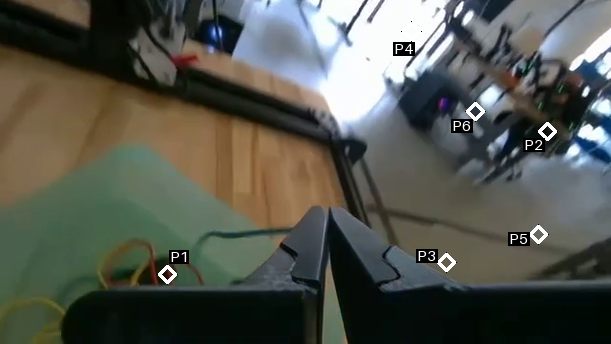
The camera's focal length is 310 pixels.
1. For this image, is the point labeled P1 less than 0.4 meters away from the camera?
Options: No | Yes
Yes
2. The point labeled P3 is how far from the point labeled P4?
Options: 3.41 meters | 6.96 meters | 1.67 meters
3.41 meters
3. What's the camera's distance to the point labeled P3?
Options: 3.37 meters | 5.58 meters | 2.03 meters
2.03 meters
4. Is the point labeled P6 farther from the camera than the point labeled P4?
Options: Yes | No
No
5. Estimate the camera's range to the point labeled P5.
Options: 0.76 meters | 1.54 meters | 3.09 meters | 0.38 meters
3.09 meters
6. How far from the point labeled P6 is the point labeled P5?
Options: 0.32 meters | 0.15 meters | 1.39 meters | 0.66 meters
1.39 meters
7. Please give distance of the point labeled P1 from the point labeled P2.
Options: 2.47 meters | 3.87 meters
3.87 meters
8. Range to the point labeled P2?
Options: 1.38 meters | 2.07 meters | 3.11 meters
3.11 meters
